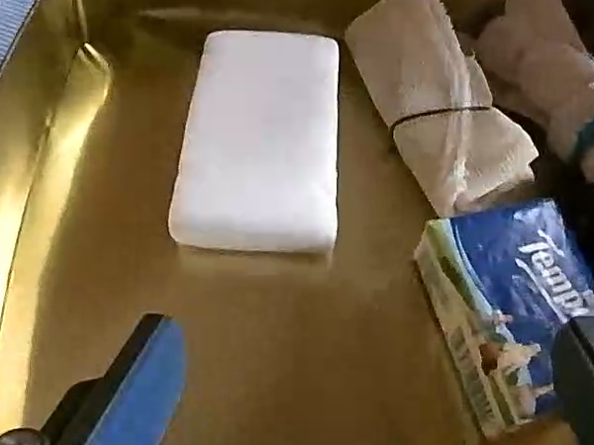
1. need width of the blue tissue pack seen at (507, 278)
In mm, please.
about 52 millimeters
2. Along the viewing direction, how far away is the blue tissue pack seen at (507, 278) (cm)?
about 18.8 centimeters
